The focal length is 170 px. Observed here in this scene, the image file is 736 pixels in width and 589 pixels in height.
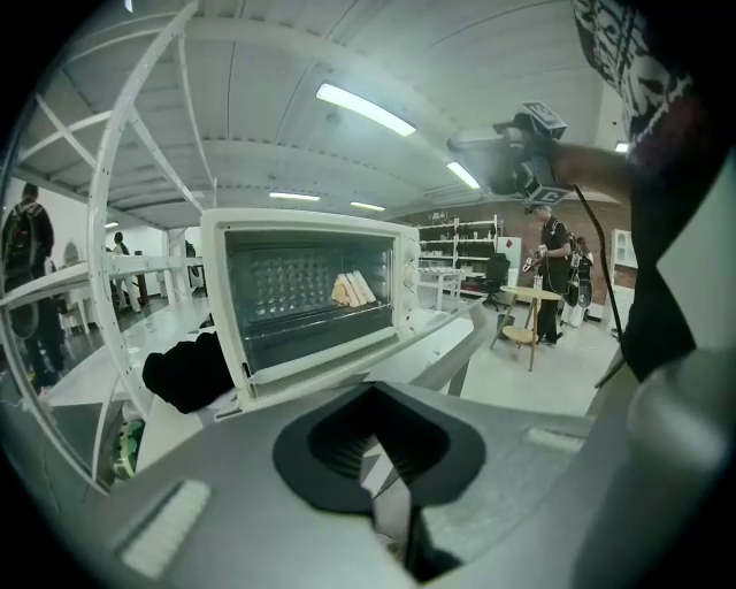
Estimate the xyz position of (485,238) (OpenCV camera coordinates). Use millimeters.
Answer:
(2677, -1327, 3453)

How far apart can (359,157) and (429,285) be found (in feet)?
9.027

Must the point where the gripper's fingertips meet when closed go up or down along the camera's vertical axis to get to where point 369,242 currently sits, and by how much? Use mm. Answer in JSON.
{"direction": "up", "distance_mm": 178}

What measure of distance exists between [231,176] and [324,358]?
4.743 m

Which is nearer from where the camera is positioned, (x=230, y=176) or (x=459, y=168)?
(x=459, y=168)

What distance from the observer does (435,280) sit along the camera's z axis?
2693mm

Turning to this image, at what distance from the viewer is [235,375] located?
0.208 meters

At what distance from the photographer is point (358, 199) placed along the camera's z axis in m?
4.674

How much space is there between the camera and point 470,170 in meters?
2.733

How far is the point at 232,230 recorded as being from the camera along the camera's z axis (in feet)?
0.590

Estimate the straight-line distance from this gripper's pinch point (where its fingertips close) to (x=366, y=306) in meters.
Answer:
0.295

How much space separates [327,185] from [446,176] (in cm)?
295.1

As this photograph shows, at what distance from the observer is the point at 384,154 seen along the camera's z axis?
8.782 ft

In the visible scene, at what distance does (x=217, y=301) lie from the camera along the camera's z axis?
18.2cm

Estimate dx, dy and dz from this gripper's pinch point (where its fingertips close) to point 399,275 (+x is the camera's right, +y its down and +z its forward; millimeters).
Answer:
(61, -101, 286)

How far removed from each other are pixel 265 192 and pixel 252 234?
17.388 feet

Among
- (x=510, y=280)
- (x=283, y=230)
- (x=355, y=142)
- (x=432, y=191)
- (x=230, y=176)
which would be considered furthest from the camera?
(x=432, y=191)

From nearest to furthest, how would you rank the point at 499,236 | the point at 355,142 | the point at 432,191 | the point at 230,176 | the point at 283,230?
the point at 283,230, the point at 355,142, the point at 230,176, the point at 499,236, the point at 432,191

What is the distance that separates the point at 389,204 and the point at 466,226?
7.651ft

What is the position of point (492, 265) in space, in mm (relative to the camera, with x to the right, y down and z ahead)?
(2639, -665, 3234)

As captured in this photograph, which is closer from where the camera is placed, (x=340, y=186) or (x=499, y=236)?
(x=499, y=236)

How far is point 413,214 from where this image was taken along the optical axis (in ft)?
16.553

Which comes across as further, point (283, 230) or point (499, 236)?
point (499, 236)

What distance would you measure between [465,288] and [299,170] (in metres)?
4.794

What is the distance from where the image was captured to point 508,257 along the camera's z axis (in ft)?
10.115

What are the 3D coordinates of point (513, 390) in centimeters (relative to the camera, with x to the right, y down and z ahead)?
(121.3, 80.1, 110.3)

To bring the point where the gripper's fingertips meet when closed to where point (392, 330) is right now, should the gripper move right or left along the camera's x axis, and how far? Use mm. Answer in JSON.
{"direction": "right", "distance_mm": 48}
